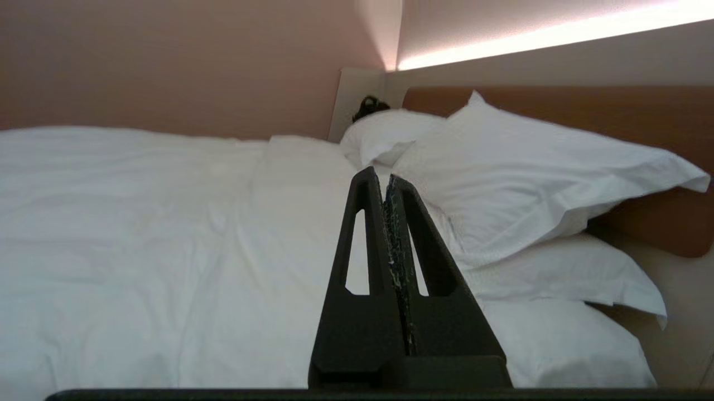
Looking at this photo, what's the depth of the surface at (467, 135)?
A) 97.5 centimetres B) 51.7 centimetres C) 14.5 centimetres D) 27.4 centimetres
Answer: A
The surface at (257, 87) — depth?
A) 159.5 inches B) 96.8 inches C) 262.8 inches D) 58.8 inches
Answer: B
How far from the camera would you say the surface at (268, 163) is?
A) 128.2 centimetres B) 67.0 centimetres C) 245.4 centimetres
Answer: A
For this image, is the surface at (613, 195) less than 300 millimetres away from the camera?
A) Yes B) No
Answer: B
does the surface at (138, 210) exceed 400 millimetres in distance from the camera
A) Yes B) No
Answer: A
